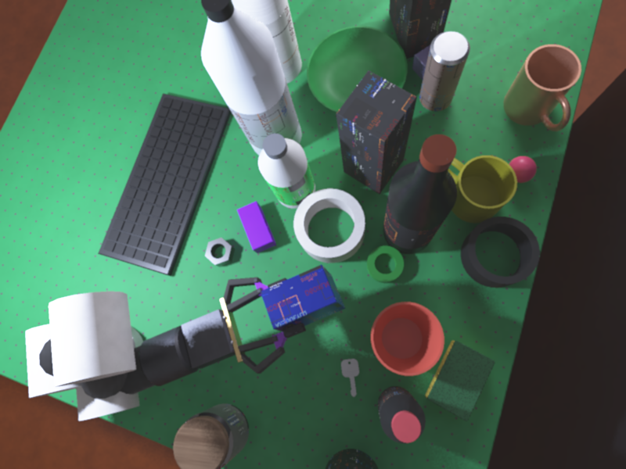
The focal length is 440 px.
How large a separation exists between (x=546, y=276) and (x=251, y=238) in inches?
36.07

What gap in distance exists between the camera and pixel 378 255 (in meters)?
0.660

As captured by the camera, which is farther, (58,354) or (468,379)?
(468,379)

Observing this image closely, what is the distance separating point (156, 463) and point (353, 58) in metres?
1.266

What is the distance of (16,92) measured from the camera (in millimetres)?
1698

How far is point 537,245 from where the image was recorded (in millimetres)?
608

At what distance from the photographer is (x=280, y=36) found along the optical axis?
655 mm

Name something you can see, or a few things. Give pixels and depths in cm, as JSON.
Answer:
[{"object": "keyboard", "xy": [165, 184], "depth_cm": 73.4}, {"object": "bottle", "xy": [401, 415], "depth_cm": 47.4}]

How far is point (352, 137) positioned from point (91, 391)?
1.456ft

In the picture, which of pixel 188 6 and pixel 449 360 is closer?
pixel 449 360

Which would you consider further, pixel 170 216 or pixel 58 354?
pixel 170 216

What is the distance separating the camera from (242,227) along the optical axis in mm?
715

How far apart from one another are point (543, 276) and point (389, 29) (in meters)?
0.842

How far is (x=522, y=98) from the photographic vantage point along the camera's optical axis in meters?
0.647

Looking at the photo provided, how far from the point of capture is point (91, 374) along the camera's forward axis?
0.410 metres

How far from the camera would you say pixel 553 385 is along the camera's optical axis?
96.4 centimetres

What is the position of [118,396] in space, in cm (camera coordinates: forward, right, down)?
(56.3, -25.0, 20.8)

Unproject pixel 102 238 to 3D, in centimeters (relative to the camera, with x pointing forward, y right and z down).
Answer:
(74.0, -35.4, 0.6)
